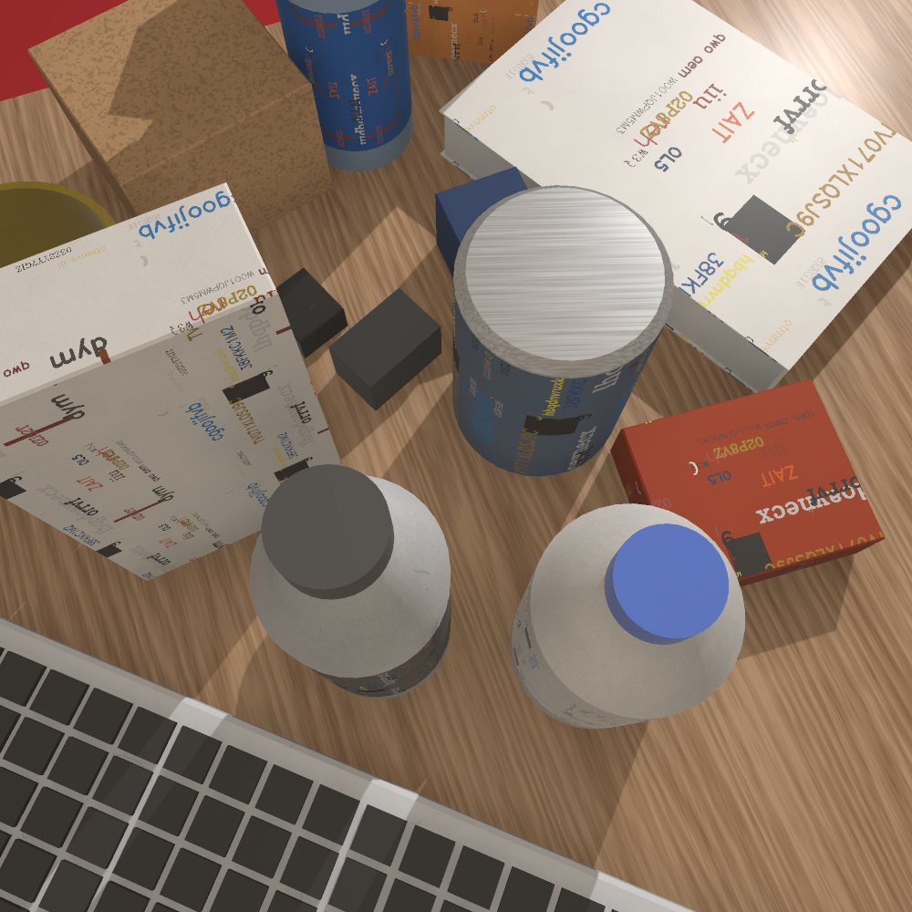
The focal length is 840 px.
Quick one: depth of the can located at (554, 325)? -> 10.7 inches
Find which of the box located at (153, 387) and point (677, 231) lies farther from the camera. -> Point (677, 231)
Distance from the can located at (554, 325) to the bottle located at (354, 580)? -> 4.7 inches
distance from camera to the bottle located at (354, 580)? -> 7.5 inches
